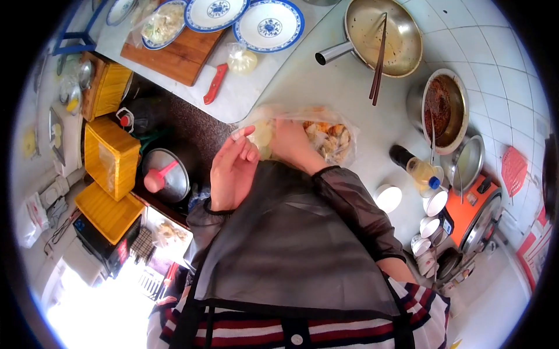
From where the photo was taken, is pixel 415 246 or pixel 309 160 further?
pixel 415 246

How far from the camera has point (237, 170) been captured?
0.940 feet

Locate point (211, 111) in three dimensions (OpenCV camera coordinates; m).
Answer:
(-0.205, -0.188, 0.445)

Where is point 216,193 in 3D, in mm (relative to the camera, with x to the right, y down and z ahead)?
(-99, 22, 246)

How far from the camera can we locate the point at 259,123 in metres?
0.382

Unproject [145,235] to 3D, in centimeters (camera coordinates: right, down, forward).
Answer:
(-98.3, 40.3, 93.4)

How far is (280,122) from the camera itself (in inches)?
14.56

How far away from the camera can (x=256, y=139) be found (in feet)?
1.291

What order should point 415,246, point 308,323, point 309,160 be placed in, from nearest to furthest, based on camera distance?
1. point 308,323
2. point 309,160
3. point 415,246

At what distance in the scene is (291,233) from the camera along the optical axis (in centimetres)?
22.2

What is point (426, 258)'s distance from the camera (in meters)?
0.660

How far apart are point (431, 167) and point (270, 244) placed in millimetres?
470

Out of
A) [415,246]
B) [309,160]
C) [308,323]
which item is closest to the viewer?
[308,323]

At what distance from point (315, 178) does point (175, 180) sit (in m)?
1.025

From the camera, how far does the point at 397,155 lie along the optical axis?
0.475 metres

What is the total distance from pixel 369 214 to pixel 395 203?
14.46 inches

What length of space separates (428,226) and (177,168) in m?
1.454

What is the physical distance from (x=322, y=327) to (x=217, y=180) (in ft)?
0.755

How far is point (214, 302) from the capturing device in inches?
5.17

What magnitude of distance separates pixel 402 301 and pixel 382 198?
46.1cm

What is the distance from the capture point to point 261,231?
22.5cm
